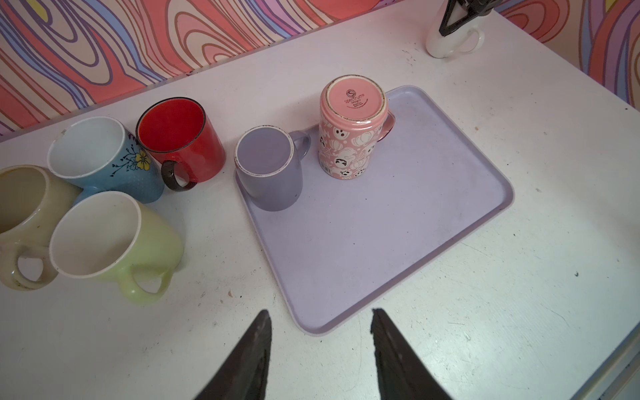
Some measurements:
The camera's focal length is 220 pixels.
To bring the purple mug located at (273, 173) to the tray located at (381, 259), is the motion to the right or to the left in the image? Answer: right
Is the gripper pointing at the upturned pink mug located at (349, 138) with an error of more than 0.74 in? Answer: yes
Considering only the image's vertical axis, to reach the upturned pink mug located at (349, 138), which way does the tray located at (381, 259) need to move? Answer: up
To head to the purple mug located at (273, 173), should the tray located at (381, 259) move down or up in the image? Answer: up
